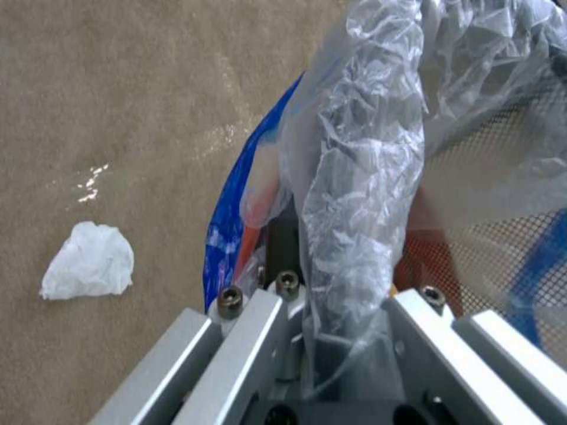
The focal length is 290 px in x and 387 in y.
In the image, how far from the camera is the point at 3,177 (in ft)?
1.38

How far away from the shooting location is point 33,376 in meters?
0.36

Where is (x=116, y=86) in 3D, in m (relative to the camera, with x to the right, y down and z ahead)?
(-0.322, -0.179, 0.550)

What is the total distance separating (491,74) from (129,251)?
483 millimetres

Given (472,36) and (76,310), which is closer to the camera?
(472,36)

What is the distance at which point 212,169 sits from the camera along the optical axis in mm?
588

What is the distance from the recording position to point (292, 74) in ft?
2.64

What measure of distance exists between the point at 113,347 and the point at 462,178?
45.6 cm

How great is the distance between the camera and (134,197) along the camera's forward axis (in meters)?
0.50

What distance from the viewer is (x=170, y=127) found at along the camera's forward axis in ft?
1.89

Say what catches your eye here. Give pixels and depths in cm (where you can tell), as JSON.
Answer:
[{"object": "white tissue", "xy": [88, 268], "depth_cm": 41.0}, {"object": "clear liner", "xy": [360, 147]}]

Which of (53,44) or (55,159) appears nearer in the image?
(55,159)

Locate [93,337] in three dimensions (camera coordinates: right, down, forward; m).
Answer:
(-0.271, 0.133, 0.406)

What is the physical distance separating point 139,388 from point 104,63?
2.069ft

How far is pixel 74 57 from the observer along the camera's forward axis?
1.744ft

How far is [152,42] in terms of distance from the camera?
62.5 centimetres

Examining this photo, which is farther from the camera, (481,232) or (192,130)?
(192,130)

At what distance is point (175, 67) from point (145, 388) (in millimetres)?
658
